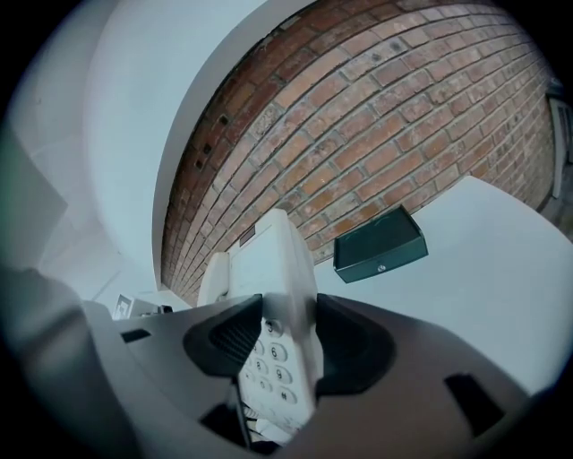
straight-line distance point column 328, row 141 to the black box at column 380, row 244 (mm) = 308
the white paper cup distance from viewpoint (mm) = not in frame
